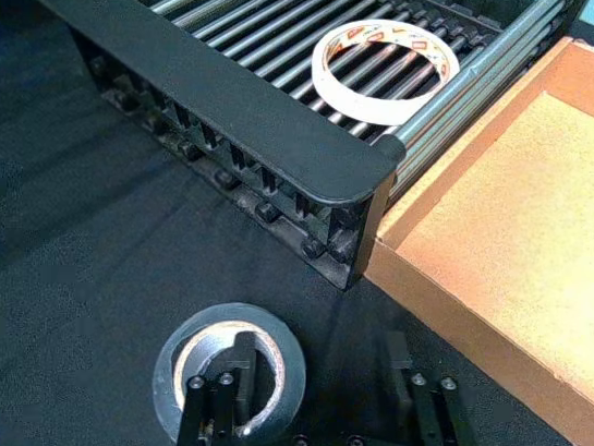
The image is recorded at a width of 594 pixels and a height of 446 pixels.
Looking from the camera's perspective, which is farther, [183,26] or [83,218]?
[183,26]

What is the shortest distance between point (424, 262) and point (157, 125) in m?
0.18

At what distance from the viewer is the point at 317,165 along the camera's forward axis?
0.469 ft

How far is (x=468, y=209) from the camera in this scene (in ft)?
0.78

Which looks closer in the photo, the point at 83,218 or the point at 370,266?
the point at 370,266

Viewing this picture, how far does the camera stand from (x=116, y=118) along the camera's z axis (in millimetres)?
280

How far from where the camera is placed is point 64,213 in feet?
0.78

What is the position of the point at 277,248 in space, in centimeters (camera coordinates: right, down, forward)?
(-1.0, 1.3, 22.6)

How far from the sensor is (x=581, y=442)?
16.7 centimetres

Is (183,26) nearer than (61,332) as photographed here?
No

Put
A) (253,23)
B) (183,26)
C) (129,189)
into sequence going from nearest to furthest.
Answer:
1. (129,189)
2. (183,26)
3. (253,23)

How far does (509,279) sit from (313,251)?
100mm

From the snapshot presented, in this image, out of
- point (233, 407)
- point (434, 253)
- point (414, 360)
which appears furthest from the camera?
point (434, 253)

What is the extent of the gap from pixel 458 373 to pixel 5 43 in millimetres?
382

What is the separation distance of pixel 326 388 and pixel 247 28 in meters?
0.26

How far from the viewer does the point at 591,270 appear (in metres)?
0.21

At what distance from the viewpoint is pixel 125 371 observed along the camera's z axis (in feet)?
0.63

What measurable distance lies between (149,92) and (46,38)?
148mm

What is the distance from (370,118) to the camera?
0.836ft

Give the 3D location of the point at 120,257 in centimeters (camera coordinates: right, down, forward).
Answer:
(-9.1, 1.8, 22.3)

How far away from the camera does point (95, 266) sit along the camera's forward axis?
0.22m

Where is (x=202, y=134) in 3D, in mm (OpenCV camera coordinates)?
(-53, -49, 240)

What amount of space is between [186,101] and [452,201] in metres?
0.15
